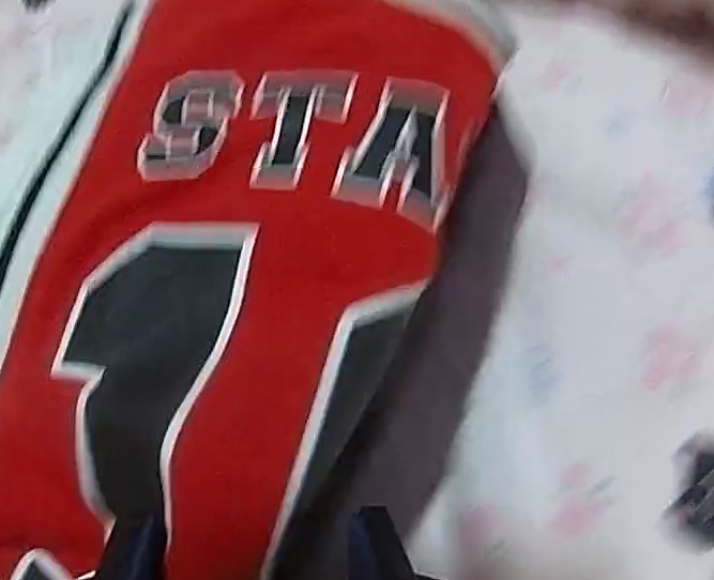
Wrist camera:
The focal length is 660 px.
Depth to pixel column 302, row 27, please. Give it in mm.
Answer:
170mm
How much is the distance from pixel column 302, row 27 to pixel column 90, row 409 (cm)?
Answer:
11.4cm
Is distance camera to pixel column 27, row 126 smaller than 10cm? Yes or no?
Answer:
No
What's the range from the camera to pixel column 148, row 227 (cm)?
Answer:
15.2cm
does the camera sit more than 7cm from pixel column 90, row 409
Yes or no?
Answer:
Yes
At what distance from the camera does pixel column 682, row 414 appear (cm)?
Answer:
18.6cm
